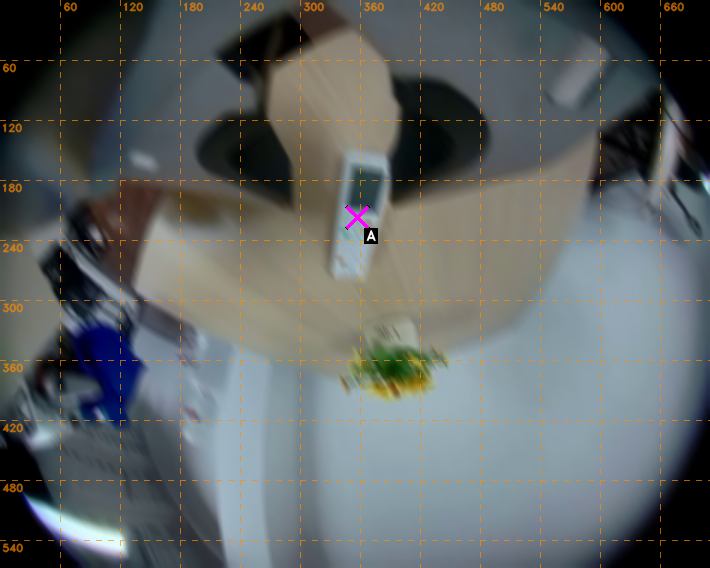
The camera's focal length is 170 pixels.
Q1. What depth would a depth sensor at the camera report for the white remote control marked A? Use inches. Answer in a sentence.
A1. In this image, the depth of the white remote control marked A is roughly 6.9 inches.

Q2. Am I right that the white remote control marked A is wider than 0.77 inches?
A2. Yes

